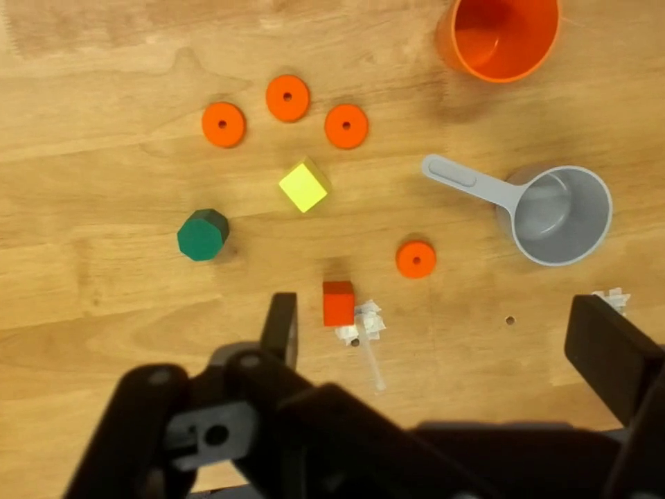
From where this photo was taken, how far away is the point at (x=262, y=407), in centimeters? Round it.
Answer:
10 cm
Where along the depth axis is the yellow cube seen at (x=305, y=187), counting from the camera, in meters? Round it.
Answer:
0.43 m
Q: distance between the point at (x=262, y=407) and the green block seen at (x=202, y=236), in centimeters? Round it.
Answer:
35 cm
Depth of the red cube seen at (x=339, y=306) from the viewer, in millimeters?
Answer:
462 mm
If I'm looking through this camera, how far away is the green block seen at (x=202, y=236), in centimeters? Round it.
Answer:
43 cm
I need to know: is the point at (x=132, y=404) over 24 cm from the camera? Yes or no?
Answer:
no
